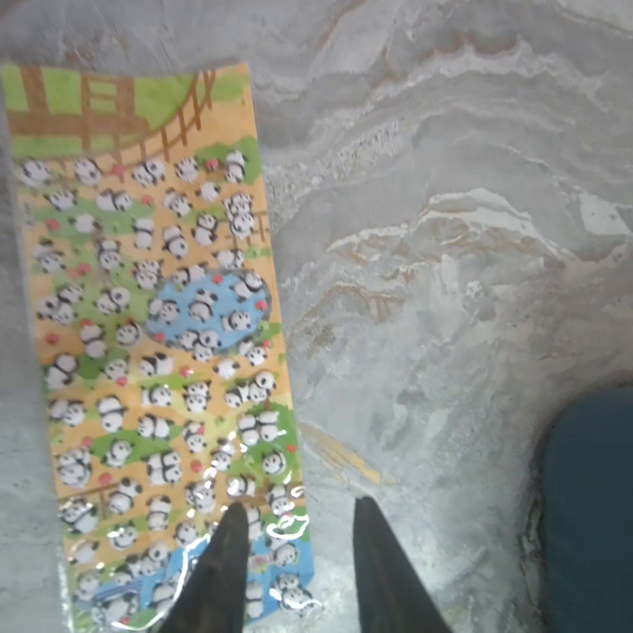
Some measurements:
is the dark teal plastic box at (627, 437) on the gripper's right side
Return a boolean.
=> True
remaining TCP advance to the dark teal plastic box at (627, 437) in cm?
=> 5.3 cm
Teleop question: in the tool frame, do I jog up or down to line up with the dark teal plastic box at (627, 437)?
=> Down
